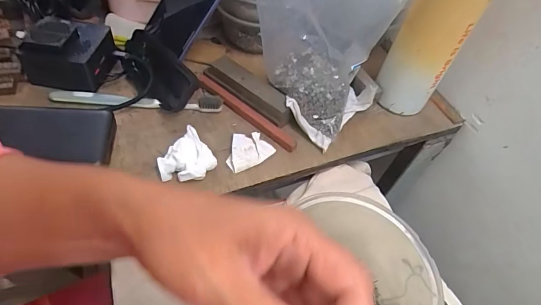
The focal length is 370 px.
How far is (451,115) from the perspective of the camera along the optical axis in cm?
48.7

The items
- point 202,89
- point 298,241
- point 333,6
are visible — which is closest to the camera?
point 298,241

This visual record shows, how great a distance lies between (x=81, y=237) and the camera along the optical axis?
0.643 ft

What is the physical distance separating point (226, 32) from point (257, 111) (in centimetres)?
19.8

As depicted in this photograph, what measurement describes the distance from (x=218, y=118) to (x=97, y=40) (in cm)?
15.7

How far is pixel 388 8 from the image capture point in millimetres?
427

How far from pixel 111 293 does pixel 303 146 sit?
24.1 cm

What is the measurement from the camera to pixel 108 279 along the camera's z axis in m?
0.33

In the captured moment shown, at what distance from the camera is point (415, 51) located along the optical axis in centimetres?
40.8

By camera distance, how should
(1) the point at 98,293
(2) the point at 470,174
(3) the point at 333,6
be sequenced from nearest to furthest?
1. (1) the point at 98,293
2. (3) the point at 333,6
3. (2) the point at 470,174

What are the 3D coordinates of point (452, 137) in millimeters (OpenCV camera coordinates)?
(243, -20, 495)

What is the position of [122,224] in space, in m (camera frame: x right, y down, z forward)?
(-0.069, 0.033, 0.171)

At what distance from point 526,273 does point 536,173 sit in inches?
5.61

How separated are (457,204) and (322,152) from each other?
0.842 feet

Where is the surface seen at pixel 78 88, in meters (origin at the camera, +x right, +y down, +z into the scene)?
(-0.215, -0.072, 0.414)

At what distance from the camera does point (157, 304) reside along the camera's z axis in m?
0.32

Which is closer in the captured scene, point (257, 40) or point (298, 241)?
point (298, 241)

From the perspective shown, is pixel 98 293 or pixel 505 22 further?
pixel 505 22

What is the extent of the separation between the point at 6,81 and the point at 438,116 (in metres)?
0.51

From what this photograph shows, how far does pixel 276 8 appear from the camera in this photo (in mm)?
426

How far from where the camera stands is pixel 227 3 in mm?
450

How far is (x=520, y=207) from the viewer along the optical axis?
19.45 inches

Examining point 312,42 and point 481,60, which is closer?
point 312,42
